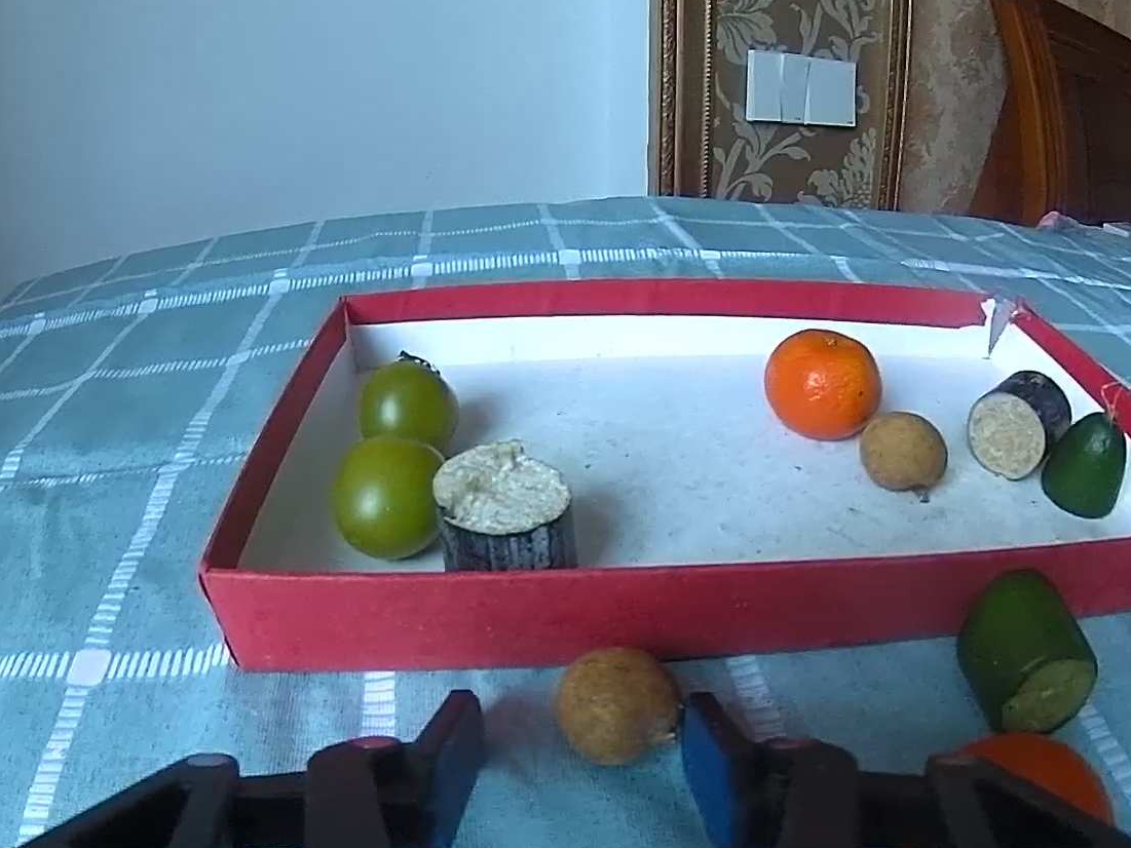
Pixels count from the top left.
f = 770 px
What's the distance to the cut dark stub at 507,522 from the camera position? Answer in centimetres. Its depth is about 18.0 centimetres.
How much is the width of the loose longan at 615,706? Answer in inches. The loose longan at 615,706: about 1.0 inches.
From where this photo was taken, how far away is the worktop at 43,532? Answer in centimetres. About 22.6 centimetres from the camera.
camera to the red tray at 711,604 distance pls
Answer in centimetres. Its depth is about 17.0 centimetres.
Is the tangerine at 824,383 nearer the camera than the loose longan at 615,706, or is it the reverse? The loose longan is nearer.
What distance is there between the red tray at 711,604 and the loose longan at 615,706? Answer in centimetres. Best guess: 3.4 centimetres.
